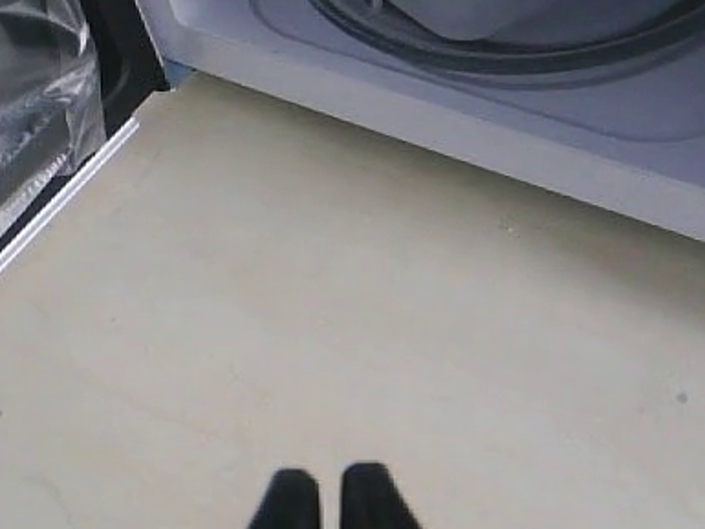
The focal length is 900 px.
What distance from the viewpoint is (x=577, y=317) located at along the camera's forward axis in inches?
15.37

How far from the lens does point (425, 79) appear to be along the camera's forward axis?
1.344ft

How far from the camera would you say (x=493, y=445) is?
361 mm

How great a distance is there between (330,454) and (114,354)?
0.376 feet

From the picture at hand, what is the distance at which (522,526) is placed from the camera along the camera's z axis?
341mm

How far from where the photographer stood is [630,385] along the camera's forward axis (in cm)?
36.9

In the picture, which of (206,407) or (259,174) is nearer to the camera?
(206,407)

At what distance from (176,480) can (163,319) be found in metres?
0.08

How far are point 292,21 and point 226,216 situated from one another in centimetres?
10.1

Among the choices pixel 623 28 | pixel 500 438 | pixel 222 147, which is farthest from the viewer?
pixel 222 147

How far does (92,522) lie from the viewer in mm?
363

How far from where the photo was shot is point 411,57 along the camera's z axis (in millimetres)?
415

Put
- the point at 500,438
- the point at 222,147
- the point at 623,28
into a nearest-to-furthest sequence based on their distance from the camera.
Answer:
the point at 500,438, the point at 623,28, the point at 222,147

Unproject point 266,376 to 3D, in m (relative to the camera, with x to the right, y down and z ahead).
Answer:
(-0.038, 0.049, 0.393)

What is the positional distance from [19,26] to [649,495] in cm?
32.0

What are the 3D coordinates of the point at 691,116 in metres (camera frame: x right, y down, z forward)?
(0.140, -0.061, 0.381)

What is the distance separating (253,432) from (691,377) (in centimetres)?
18.0

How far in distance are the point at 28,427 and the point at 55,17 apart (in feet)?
0.59

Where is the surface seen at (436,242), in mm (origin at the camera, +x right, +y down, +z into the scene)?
(39, -10, 423)

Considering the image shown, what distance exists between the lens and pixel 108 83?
17.41 inches

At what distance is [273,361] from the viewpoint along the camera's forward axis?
397 mm

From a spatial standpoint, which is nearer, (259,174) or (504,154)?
(504,154)
